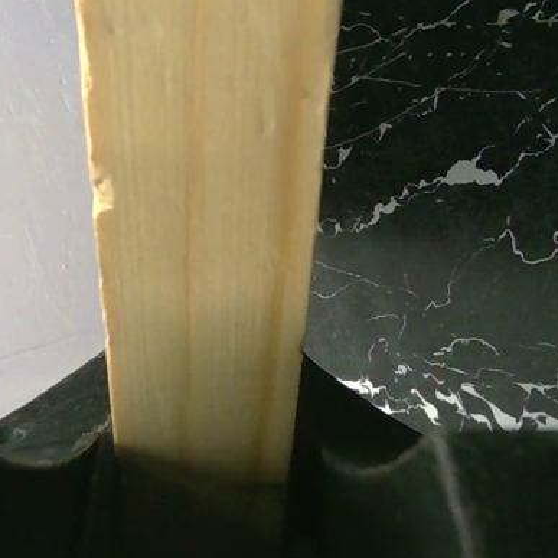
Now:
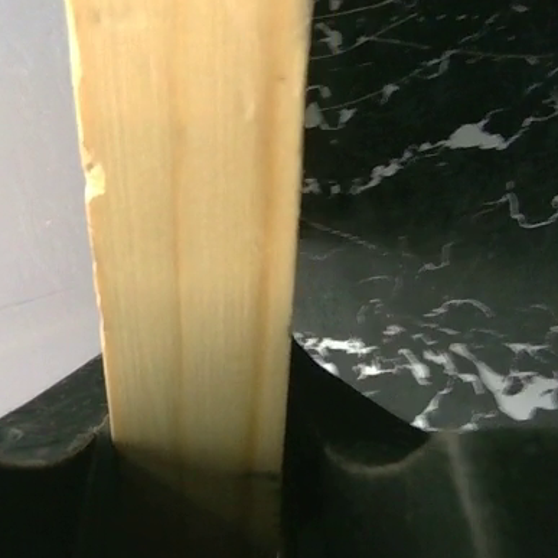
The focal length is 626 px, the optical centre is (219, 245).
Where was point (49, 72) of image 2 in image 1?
[60, 120]
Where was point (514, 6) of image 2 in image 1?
[500, 42]
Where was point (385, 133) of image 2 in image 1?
[383, 171]
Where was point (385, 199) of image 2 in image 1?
[387, 237]
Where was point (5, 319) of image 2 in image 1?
[21, 365]
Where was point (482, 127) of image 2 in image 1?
[476, 163]
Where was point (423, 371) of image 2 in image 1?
[436, 411]
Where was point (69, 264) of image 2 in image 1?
[84, 307]
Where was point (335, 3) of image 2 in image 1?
hidden
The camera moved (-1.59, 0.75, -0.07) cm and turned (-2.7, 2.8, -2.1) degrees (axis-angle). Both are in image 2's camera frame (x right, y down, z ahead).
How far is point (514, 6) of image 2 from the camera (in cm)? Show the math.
In image 1: (500, 42)
Lens distortion: small
Corrected for the turn = (500, 42) rotated by (2.7, -2.8, 2.1) degrees = (476, 23)
Shift in x = 476 − 514 = -38 px
Pixels from centre = 476 − 219 = 257 px
Depth = (focal length × move right − pixels from centre × move ahead) ÷ shift = (626 × (-1.59) − 257 × (-0.07)) ÷ (-38) = (-995.34 − (-17.99)) ÷ (-38) = -977.35 ÷ (-38) = 25.7 cm
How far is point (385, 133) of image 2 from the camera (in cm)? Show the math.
In image 1: (383, 171)
Lens distortion: small
Corrected for the turn = (383, 171) rotated by (2.7, -2.8, 2.1) degrees = (355, 147)
Shift in x = 355 − 385 = -30 px
Pixels from centre = 355 − 219 = 136 px
Depth = (focal length × move right − pixels from centre × move ahead) ÷ shift = (626 × (-1.59) − 136 × (-0.07)) ÷ (-30) = (-995.34 − (-9.52)) ÷ (-30) = -985.82 ÷ (-30) = 32.9 cm
